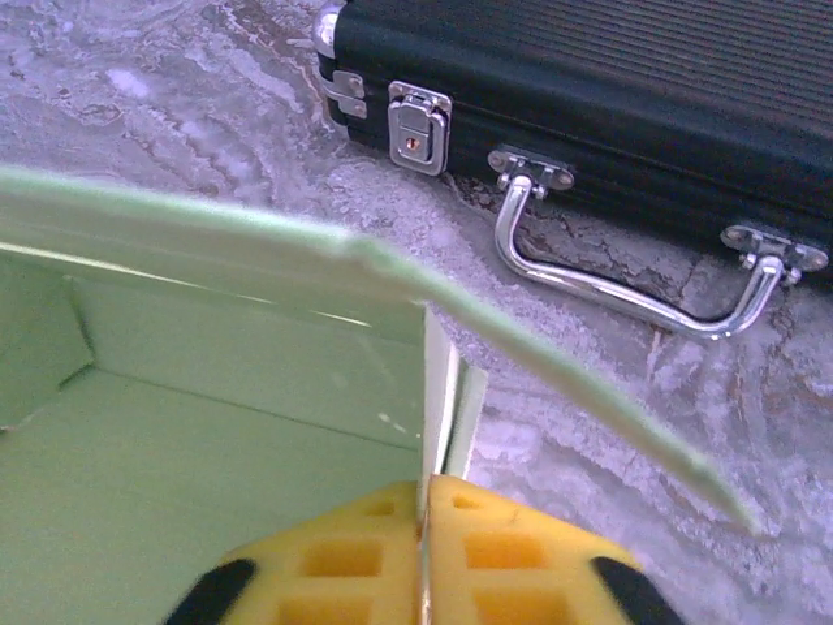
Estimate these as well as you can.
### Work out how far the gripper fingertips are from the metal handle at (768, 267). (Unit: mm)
162 mm

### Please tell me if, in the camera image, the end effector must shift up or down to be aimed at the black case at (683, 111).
Up

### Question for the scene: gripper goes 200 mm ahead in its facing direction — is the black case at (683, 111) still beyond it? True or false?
False

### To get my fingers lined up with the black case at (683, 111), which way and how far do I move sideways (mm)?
90 mm right

